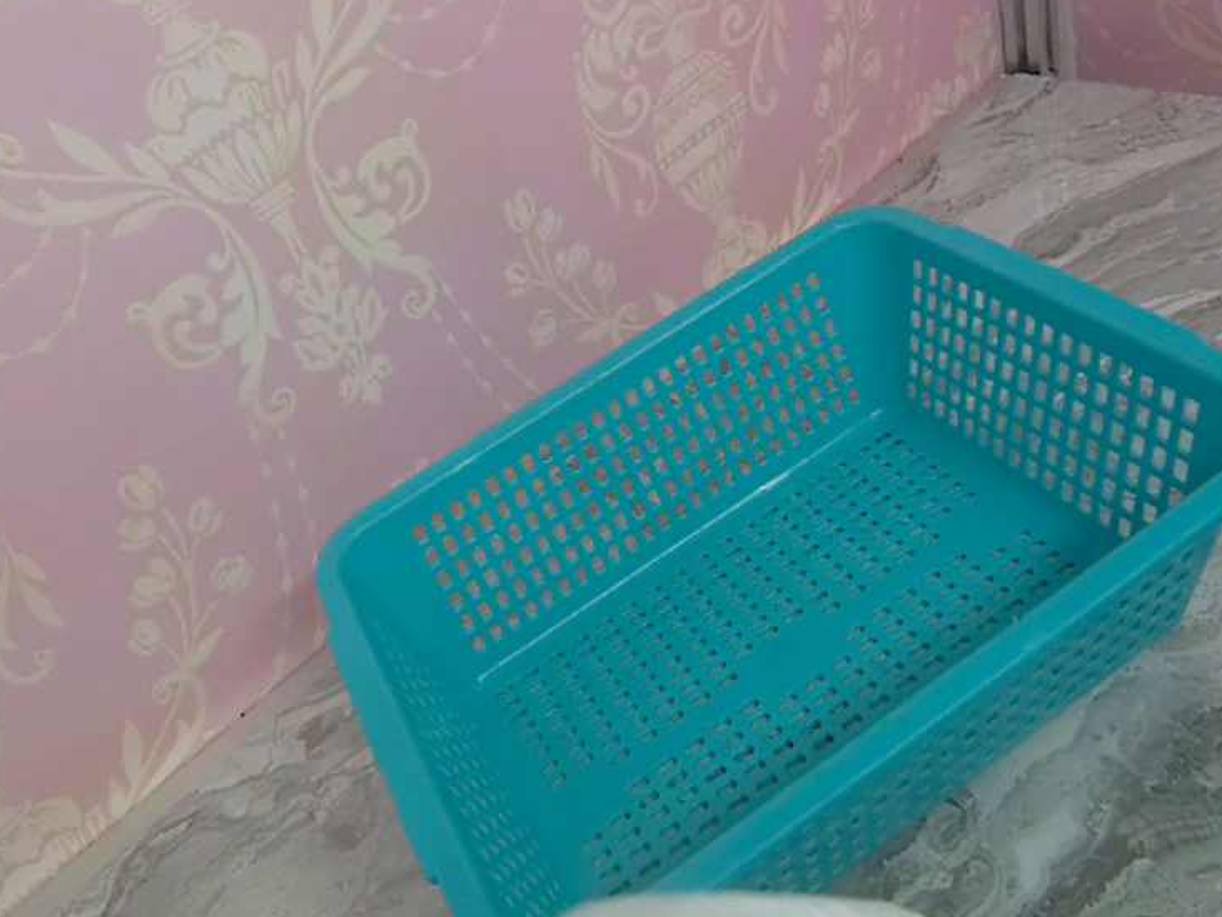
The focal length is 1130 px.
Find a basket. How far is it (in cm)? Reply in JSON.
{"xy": [711, 618], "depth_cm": 58.1}
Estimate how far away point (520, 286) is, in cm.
70.9
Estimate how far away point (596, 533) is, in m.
0.608
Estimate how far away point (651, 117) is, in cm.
73.0
